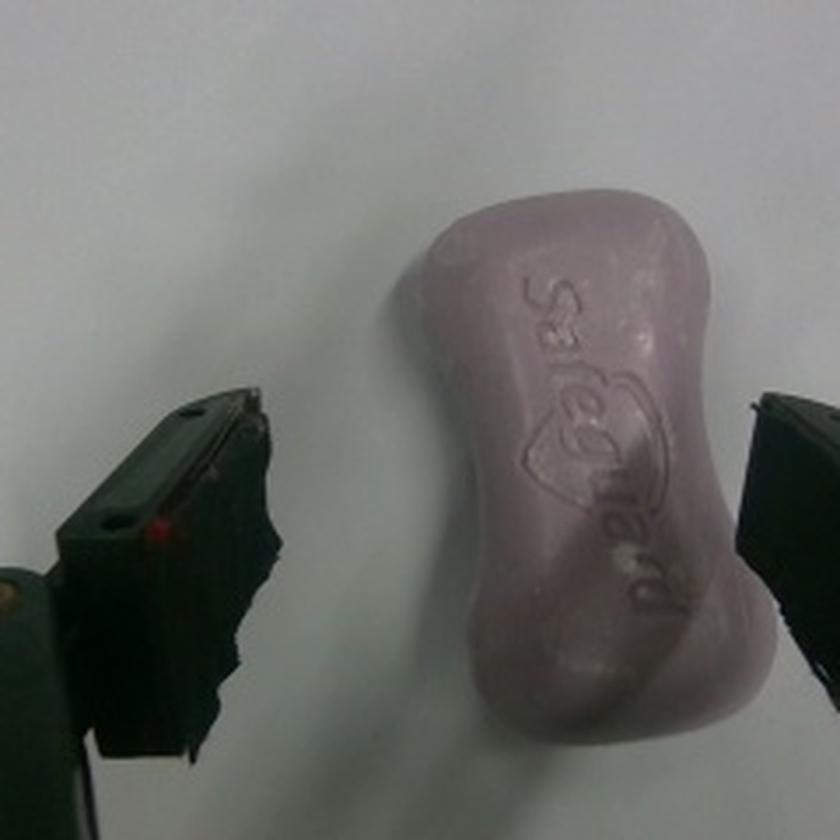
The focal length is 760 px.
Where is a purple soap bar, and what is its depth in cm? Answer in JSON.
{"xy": [621, 621], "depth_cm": 11.5}
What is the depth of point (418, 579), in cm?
14.7
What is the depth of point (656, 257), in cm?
12.4
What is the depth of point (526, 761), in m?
0.142
